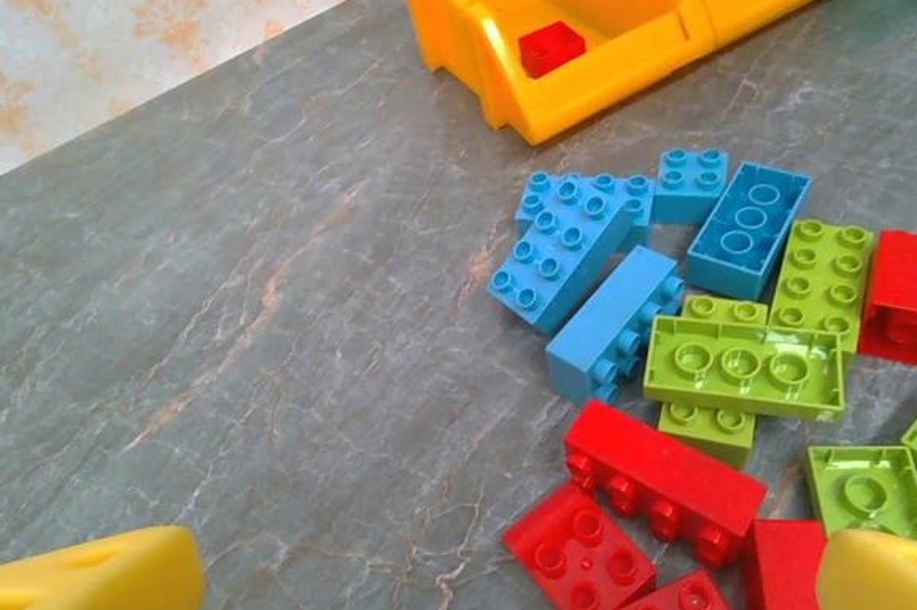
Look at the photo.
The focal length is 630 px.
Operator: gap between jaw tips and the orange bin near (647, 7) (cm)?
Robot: 36.1
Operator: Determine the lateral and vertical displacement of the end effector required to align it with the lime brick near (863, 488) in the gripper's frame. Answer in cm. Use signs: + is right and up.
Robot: (11.9, -6.7)
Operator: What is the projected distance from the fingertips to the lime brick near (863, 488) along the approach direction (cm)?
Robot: 9.6
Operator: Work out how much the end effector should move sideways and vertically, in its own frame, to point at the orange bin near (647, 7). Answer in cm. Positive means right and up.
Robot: (8.0, 8.2)
